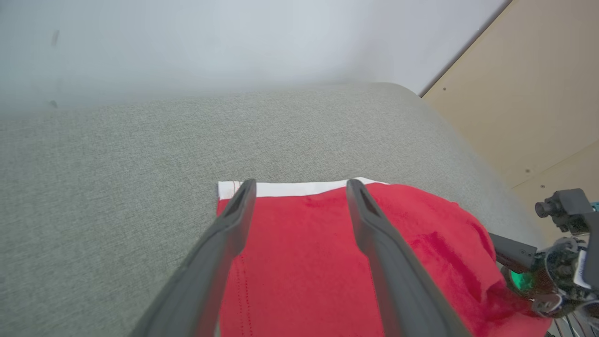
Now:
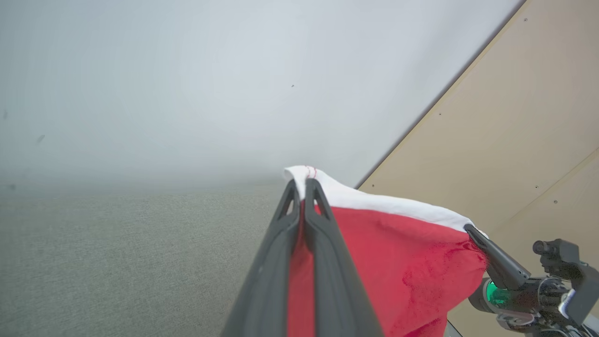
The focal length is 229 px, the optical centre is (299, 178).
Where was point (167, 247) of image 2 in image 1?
[228, 154]
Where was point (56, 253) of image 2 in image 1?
[96, 165]
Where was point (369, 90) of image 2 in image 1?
out of view
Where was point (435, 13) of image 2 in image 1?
out of view
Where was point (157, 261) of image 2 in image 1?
[220, 171]
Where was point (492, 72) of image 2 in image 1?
out of view
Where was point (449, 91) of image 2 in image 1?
out of view
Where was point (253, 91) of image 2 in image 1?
out of view
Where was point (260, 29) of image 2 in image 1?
out of view
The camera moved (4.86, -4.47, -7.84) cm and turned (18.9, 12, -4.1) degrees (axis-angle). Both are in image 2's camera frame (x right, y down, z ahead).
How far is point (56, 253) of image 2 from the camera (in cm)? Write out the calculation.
In image 1: (96, 165)
Lens distortion: too large to triangulate
Depth by eye ≈ 20.4 cm
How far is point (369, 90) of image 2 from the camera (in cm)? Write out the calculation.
In image 1: out of view, so can't triangulate
Depth by eye ≈ 59.4 cm
